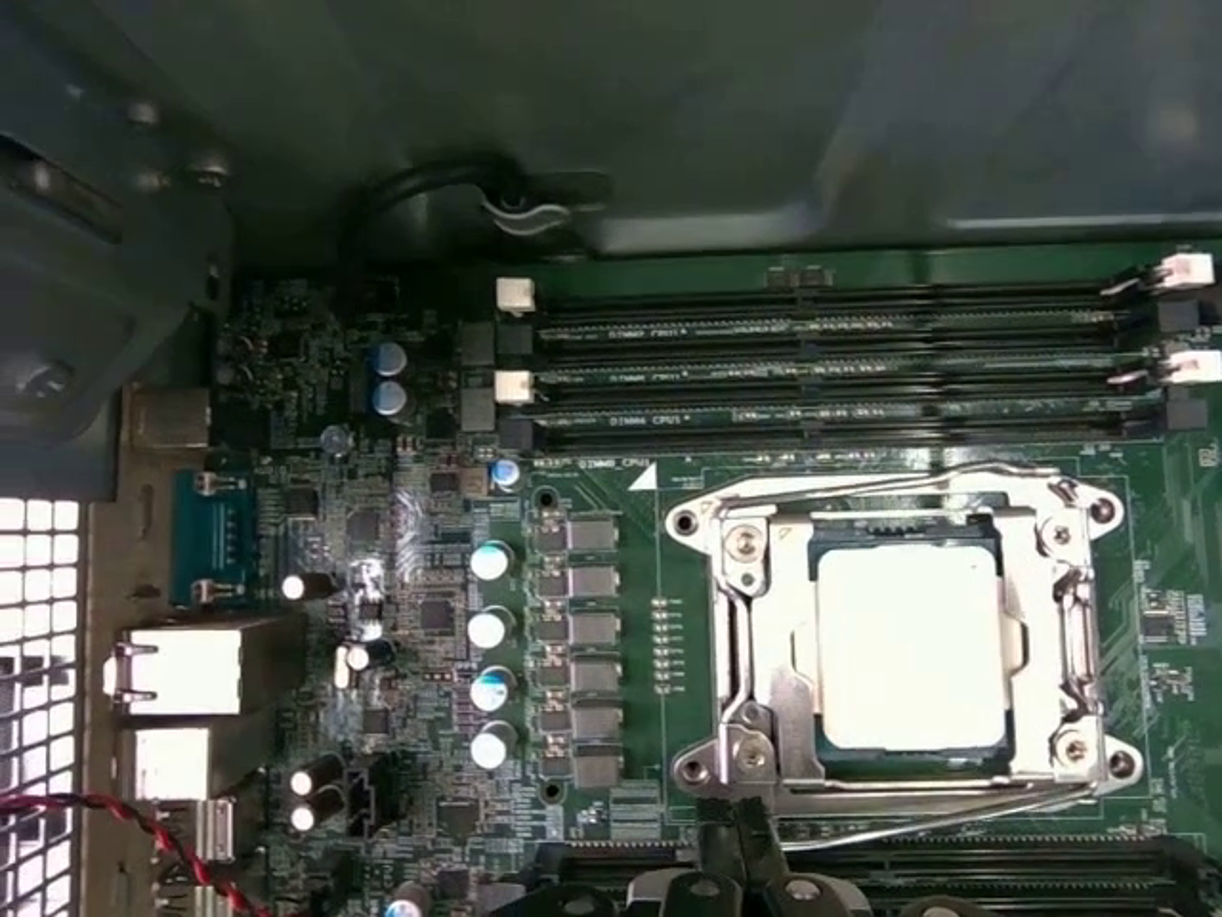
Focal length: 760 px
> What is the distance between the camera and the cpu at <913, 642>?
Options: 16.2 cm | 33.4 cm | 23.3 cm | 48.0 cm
16.2 cm
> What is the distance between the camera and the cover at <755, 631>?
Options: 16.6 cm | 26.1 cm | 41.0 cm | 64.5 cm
16.6 cm
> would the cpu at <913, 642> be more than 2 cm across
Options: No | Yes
Yes
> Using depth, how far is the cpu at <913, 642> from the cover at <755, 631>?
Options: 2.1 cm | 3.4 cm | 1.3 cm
3.4 cm
